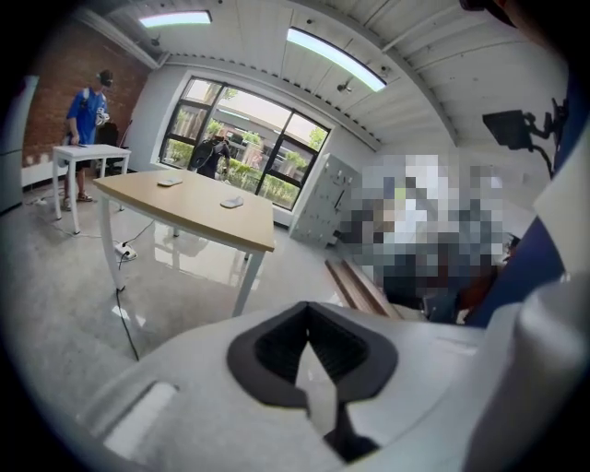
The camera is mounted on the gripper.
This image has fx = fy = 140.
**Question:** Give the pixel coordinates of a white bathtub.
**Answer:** Not in frame

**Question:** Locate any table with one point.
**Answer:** (199, 213)

